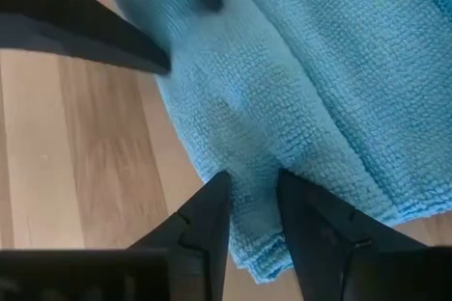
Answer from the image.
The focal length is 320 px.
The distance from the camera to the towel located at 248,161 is 4in.
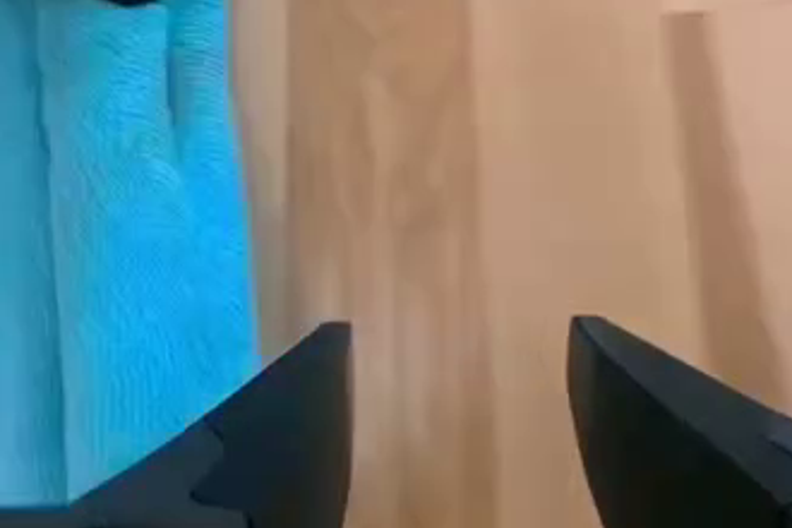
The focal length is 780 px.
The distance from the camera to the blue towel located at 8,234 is 7in.
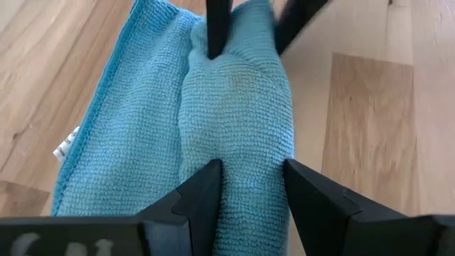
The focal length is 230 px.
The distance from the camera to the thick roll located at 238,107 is 4in.
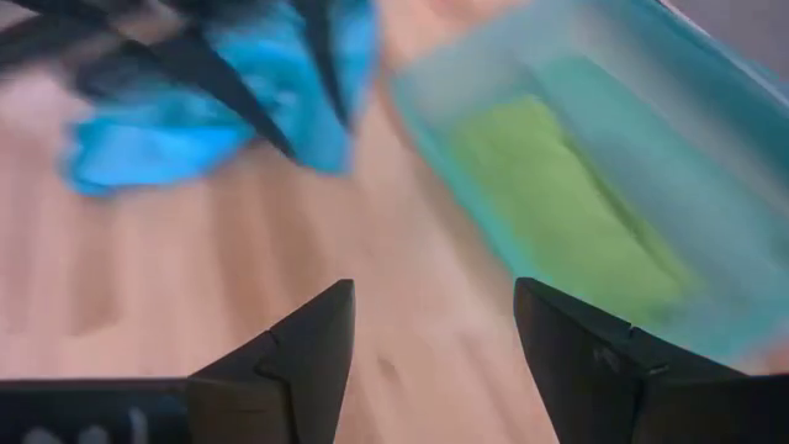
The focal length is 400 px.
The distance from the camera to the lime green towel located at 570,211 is 10in.
